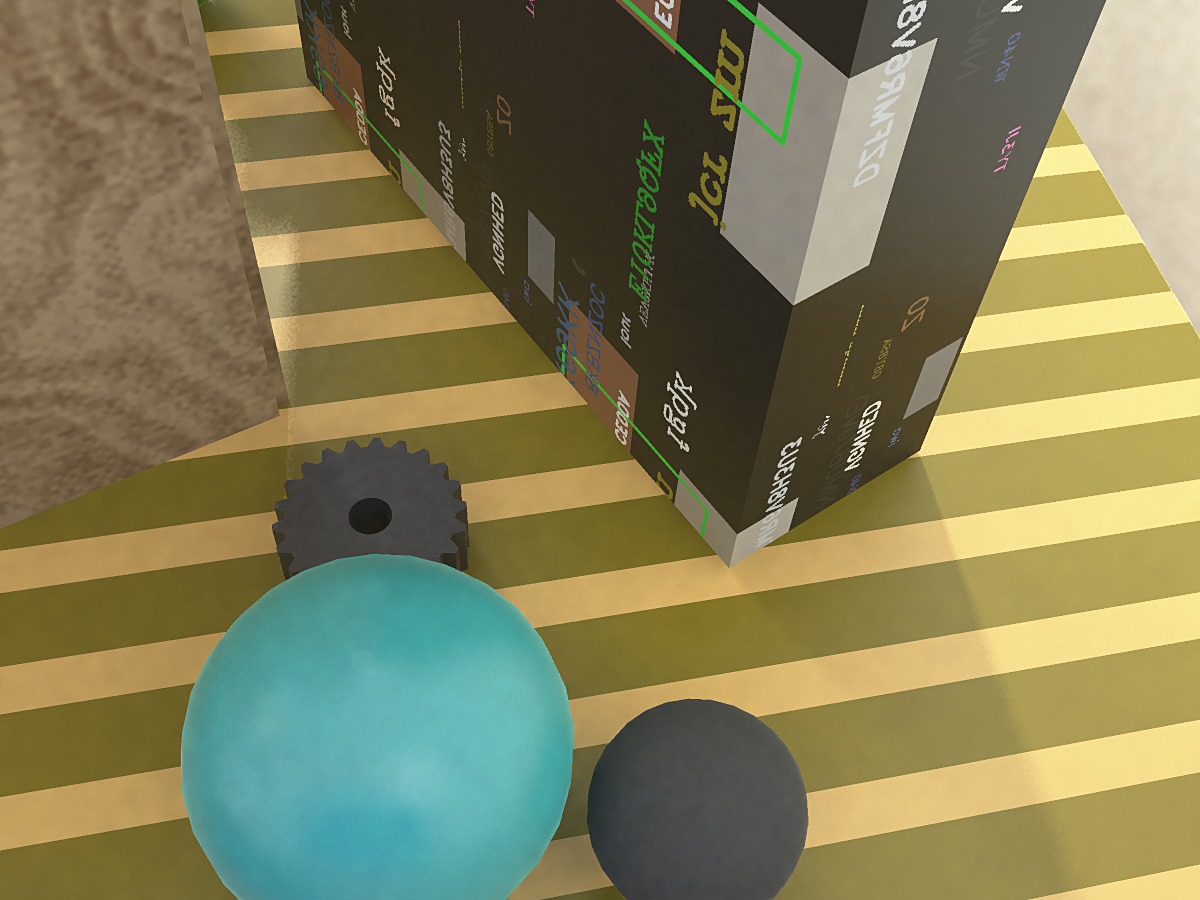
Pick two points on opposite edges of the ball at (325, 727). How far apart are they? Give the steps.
True span ≈ 6.4 cm
Edge pixels: (183, 727), (573, 727)
Span in the image = 573 - 183 = 390 px
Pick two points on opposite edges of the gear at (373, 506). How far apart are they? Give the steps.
True span ≈ 3.9 cm
Edge pixels: (276, 512), (464, 501)
Span in the image = √((464 - 276)² + (512 - 501)²) = 188 px
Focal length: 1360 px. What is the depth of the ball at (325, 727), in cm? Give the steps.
Depth = focal length · true span / span in the image = 1360 · 6.4 / 390 = 22.3 cm
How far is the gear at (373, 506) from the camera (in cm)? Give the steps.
Depth = focal length · true span / span in the image = 1360 · 3.9 / 188 = 28.2 cm
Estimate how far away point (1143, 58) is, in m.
0.720
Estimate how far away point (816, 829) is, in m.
0.265
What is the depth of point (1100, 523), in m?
0.310
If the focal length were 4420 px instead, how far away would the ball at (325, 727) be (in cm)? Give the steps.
Depth = focal length · true span / span in the image = 4420 · 6.4 / 390 = 72.5 cm
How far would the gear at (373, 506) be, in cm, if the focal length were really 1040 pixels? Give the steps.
Depth = focal length · true span / span in the image = 1040 · 3.9 / 188 = 21.6 cm
